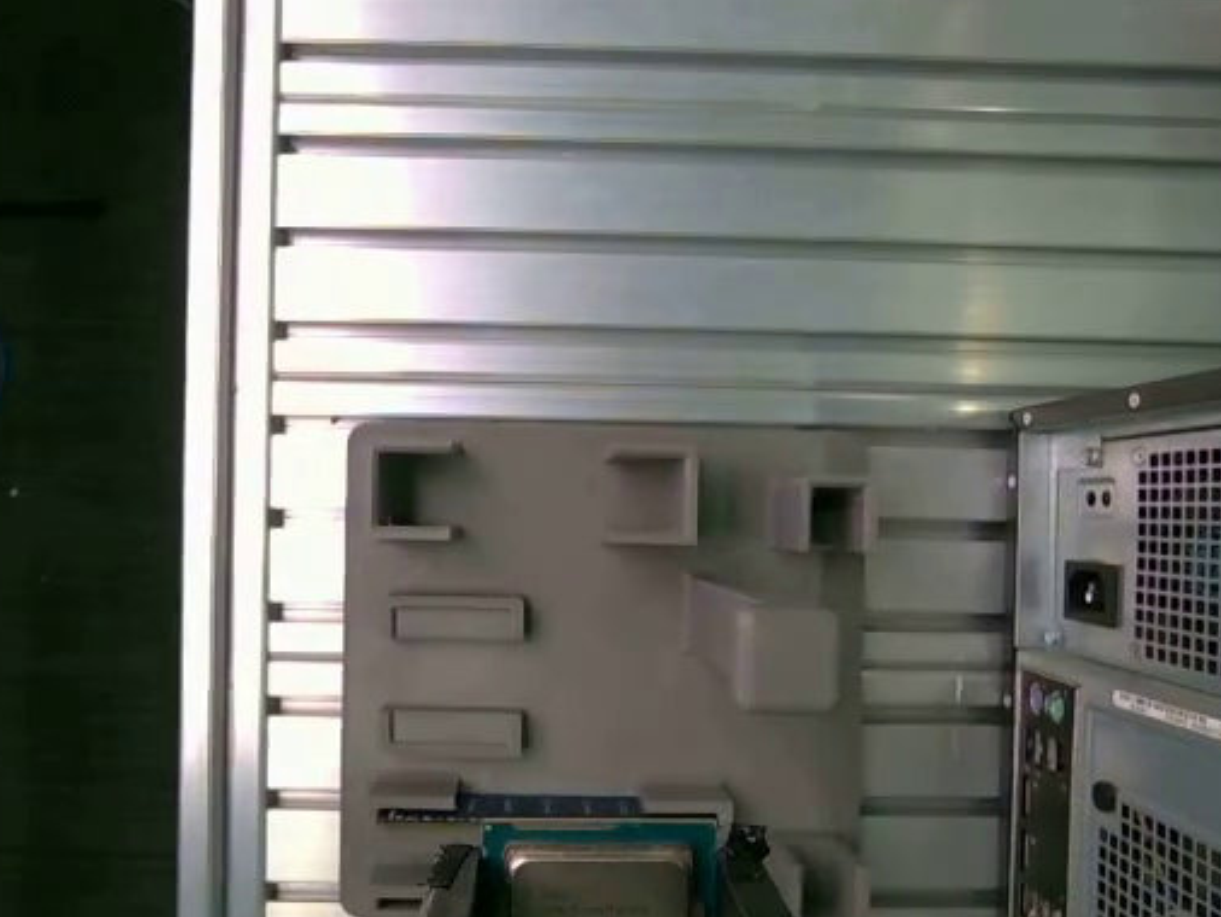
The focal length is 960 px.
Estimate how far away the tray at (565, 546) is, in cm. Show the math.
True span ≈ 22.0 cm
Edge pixels: (342, 669), (863, 680)
Span in pixels = sqrt((863 - 342)^2 + (680 - 669)^2) = 521 px
Distance from the camera = focal length * true span / span in pixels = 960 * 22.0 / 521 = 40.5 cm
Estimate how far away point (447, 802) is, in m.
0.379
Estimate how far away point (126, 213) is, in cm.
123.8
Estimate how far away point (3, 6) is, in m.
1.239
